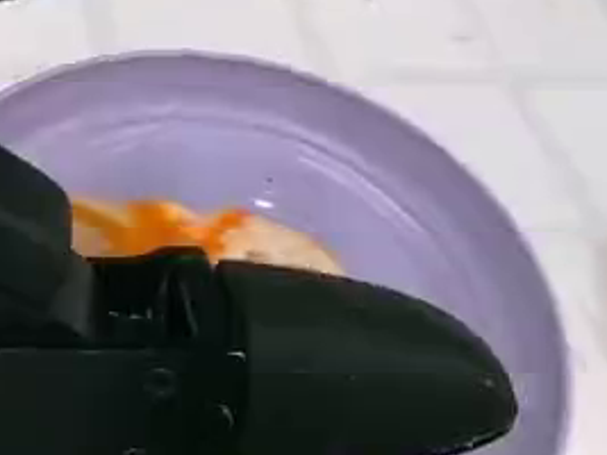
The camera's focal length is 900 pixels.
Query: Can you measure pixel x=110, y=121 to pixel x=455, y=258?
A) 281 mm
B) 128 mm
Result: B) 128 mm
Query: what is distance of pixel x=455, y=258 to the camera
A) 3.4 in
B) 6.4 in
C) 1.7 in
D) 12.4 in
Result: D) 12.4 in
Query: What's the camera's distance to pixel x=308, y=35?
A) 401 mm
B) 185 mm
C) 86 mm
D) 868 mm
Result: A) 401 mm
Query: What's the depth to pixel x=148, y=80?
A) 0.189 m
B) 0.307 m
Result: B) 0.307 m
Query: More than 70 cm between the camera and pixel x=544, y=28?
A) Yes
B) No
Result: B) No
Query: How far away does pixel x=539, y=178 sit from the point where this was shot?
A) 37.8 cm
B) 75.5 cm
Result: A) 37.8 cm
